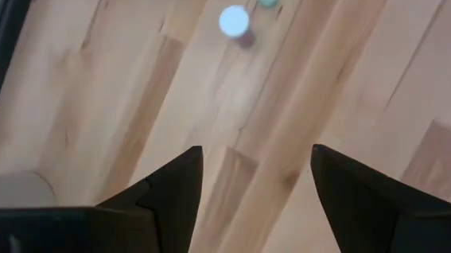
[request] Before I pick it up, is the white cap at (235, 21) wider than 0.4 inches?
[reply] Yes.
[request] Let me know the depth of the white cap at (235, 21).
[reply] 8.7 inches.
